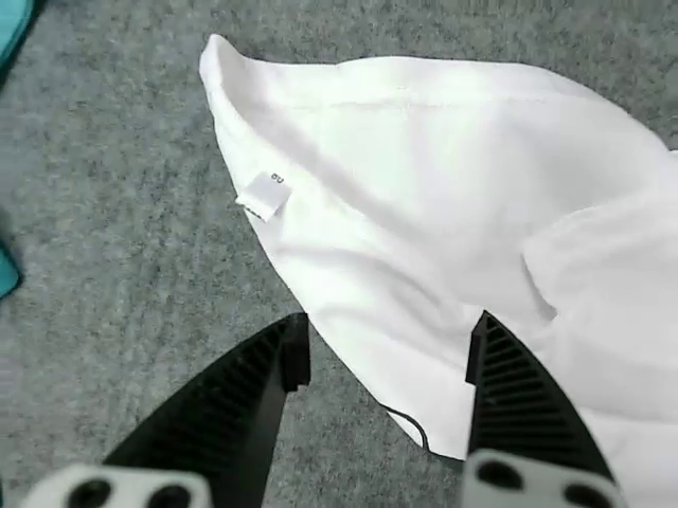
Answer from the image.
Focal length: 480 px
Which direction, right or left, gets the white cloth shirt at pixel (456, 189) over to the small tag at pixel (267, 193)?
left
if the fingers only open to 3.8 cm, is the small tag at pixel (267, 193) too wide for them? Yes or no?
no
